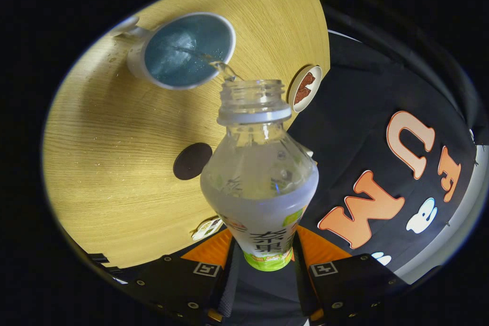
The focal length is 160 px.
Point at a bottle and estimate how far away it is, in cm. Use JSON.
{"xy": [259, 184], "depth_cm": 6.6}
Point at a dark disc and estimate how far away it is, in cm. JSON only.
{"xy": [191, 160], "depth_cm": 34.9}
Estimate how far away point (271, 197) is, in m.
0.06
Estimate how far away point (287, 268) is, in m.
0.63
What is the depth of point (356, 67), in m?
0.60
